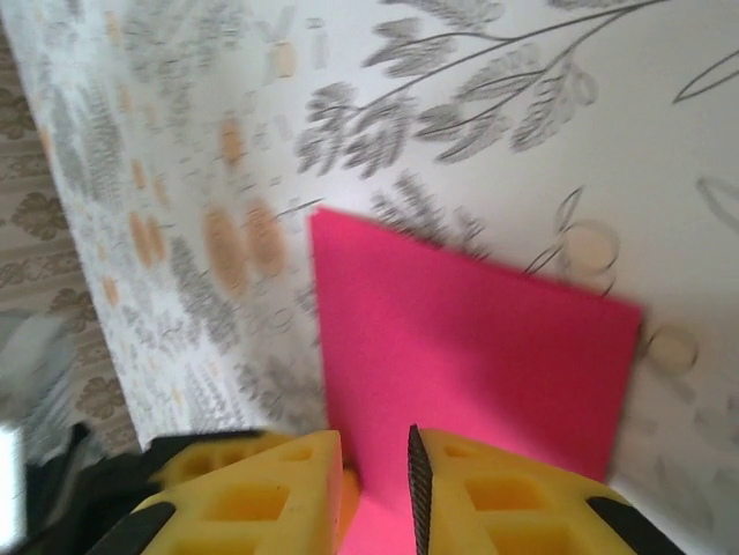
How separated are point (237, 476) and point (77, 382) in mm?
739

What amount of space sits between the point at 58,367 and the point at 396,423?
92 mm

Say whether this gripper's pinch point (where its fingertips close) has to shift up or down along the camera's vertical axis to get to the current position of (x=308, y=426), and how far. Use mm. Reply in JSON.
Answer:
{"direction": "down", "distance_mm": 25}

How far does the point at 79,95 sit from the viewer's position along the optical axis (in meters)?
0.33

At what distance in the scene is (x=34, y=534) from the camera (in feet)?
0.42

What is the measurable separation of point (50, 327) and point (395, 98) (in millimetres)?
101

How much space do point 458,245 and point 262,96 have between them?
0.09 meters

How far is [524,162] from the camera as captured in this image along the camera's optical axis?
81mm

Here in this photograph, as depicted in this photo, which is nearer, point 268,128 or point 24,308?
point 268,128

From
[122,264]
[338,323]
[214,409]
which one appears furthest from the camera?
[122,264]

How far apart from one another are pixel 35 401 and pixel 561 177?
121mm

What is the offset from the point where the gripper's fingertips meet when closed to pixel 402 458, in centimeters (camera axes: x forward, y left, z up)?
(4.4, -0.8, -2.0)

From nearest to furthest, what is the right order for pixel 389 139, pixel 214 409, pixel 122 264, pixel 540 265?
pixel 540 265, pixel 389 139, pixel 214 409, pixel 122 264

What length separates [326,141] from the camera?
0.405 ft

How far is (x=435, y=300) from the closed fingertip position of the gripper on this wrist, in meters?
0.04

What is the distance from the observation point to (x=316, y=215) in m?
0.13

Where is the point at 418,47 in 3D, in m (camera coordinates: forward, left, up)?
(0.092, -0.009, 0.047)

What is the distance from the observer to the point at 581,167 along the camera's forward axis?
0.242 feet

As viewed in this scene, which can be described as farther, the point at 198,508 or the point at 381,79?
the point at 381,79

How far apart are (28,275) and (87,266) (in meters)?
0.14

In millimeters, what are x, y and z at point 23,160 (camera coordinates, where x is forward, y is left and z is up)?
(616, 483, 162)

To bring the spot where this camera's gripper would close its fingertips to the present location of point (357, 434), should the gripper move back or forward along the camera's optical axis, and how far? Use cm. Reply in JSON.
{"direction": "forward", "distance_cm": 6.1}

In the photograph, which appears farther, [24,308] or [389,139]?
[24,308]

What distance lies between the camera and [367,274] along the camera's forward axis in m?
0.12

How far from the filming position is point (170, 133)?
0.695 ft

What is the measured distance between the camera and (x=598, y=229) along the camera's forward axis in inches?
2.94

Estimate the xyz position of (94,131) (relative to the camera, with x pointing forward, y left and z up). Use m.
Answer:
(0.330, 0.207, 0.108)
